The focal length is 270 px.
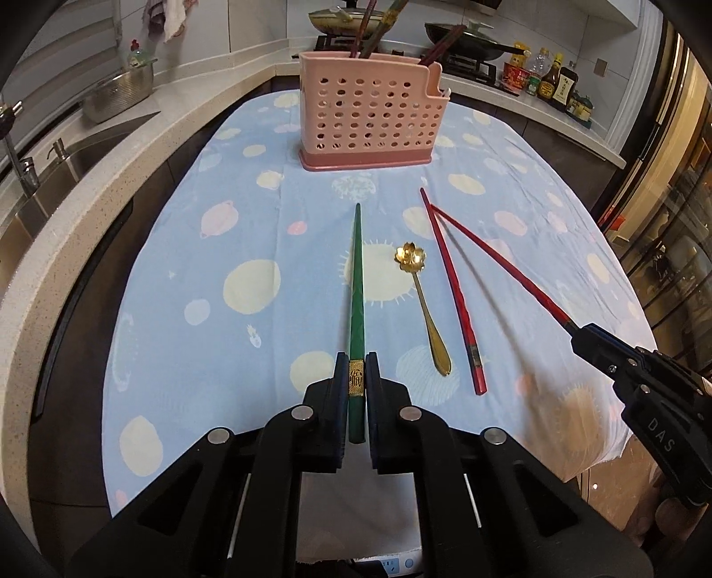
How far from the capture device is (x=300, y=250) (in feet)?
0.78

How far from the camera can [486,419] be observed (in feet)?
0.55

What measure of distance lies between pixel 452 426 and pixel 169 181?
1.542ft

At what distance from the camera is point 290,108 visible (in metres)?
0.44

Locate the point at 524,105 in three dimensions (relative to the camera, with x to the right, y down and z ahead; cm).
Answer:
(51.0, -55.7, 57.6)

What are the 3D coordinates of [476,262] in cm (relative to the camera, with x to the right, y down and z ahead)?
(11.9, -2.6, 25.2)

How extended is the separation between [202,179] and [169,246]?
0.374ft

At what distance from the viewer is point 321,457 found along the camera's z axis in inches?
2.42

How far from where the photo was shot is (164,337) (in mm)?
178

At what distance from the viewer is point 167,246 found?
0.23 metres

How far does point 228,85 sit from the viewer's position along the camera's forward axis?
1.343ft

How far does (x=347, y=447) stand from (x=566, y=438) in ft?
0.60

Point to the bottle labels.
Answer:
[562,87]

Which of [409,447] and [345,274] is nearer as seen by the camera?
[409,447]

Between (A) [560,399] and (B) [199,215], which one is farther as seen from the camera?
(B) [199,215]

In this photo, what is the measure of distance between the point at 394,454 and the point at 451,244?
0.23m

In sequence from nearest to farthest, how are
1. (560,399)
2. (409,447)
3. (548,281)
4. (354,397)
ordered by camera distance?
(409,447) → (354,397) → (560,399) → (548,281)

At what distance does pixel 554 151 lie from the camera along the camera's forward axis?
685 mm
